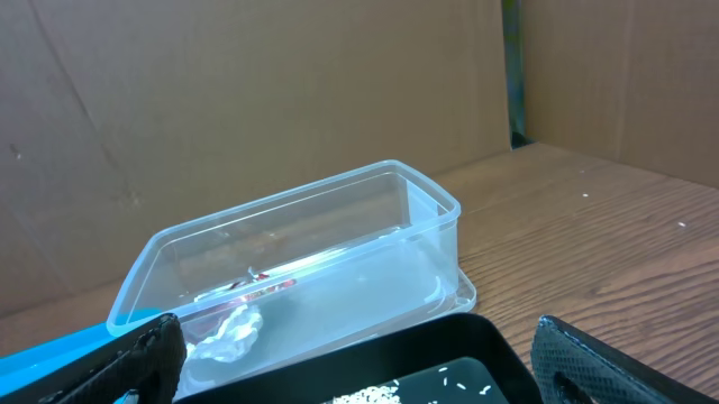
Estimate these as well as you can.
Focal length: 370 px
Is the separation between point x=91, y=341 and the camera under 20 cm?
nope
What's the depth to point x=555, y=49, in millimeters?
~600 mm
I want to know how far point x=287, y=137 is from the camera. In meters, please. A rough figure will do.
~0.59 m
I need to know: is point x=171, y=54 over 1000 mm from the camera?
nope
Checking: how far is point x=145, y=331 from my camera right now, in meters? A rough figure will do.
~0.08 m
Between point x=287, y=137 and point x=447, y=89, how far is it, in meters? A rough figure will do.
~0.29 m
